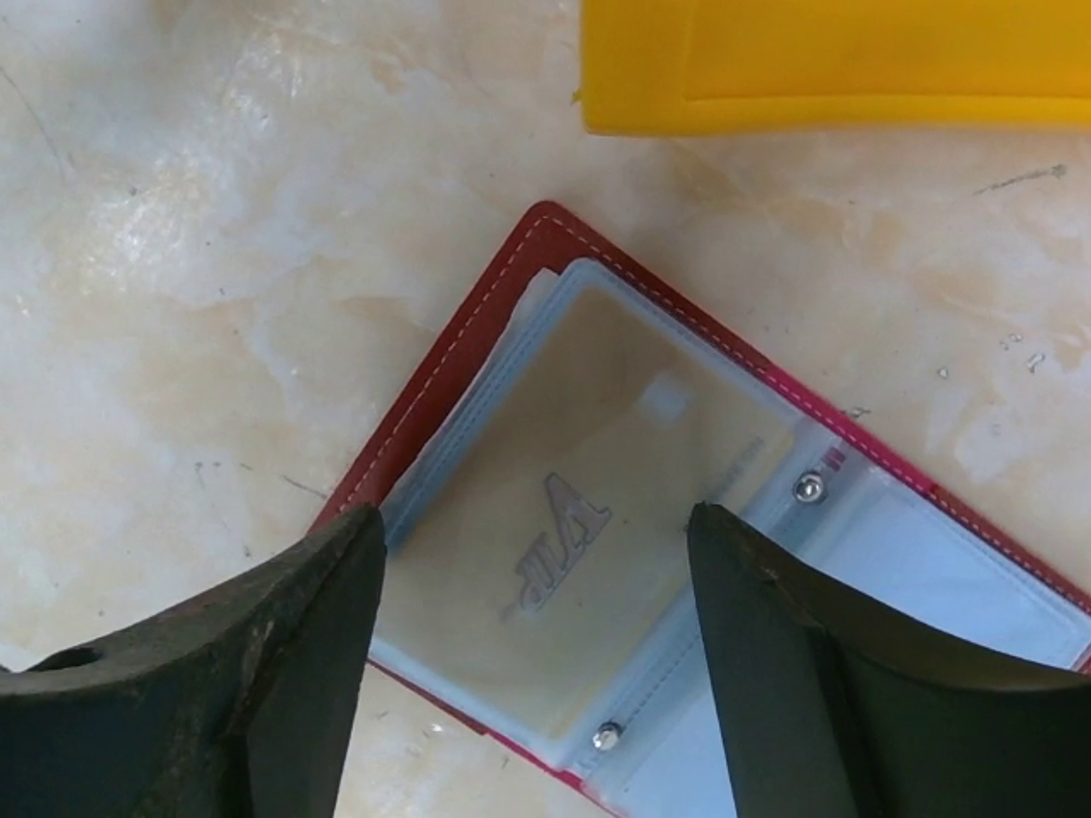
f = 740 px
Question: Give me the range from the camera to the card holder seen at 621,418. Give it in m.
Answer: 0.154 m.

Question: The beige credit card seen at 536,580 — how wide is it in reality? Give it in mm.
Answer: 56 mm.

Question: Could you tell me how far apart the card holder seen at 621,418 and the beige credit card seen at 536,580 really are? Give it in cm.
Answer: 4.0 cm.

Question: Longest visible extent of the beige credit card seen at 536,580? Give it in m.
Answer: 0.091 m.

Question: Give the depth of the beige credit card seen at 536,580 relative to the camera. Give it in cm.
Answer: 16.1 cm.

